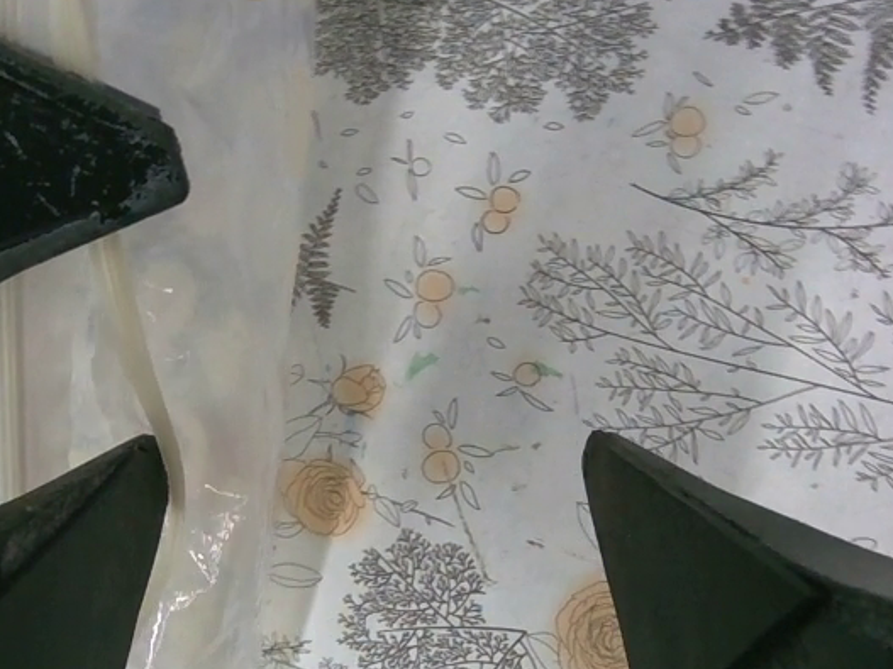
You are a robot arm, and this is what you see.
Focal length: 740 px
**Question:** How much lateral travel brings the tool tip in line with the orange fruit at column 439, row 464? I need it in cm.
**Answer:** Right: 2.1 centimetres

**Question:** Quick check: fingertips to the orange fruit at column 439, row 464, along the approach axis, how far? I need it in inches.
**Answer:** 2.0 inches

